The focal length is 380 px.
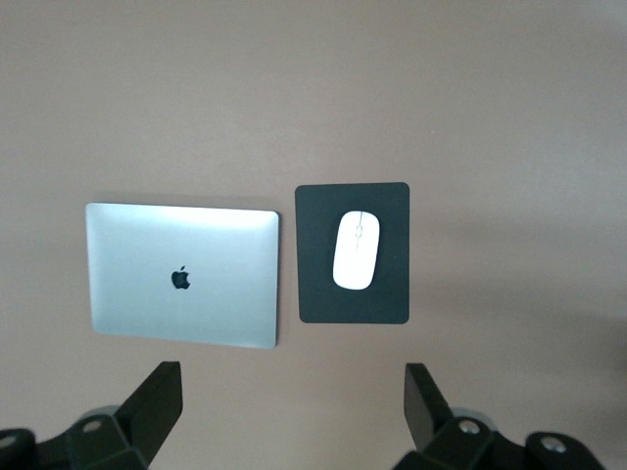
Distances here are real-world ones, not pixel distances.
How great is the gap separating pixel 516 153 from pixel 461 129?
8.1cm

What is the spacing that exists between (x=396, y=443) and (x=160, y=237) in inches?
19.10

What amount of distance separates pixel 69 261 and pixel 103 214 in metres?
0.105

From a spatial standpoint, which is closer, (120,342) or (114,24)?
(114,24)

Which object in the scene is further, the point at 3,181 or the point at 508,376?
the point at 3,181

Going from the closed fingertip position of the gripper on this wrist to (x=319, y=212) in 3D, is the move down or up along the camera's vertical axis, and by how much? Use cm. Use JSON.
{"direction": "up", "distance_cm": 10.0}

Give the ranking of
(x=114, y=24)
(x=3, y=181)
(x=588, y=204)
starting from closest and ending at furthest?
(x=588, y=204)
(x=114, y=24)
(x=3, y=181)

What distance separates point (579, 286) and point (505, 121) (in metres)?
0.253

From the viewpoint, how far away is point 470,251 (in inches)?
21.19

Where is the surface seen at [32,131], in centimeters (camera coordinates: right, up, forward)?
(-44.0, 16.7, 58.3)

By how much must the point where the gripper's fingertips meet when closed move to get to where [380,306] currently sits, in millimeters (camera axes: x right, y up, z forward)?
(105, -38, 398)

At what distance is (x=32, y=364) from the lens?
2.102 feet

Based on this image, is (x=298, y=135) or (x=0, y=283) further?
(x=0, y=283)

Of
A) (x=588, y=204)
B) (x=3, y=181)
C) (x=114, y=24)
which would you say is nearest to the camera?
(x=588, y=204)

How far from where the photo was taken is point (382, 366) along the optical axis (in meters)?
0.575

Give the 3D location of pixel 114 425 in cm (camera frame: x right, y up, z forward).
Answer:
(-5.7, -5.2, 10.5)

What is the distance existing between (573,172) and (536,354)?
0.863 ft

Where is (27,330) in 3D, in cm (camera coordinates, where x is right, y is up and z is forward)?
(-48.5, -15.3, 63.2)

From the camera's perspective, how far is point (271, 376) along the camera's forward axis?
0.597 metres

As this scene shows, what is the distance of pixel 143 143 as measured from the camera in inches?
22.33

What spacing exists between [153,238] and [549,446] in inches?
22.65

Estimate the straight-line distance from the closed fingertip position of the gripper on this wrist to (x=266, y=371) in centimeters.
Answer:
46.1

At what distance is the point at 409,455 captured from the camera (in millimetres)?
87

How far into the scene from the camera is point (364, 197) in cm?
54.2

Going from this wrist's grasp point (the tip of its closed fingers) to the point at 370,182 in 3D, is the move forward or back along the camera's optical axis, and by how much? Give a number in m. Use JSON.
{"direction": "forward", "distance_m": 0.376}

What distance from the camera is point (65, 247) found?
604 mm

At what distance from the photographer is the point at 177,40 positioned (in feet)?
1.777
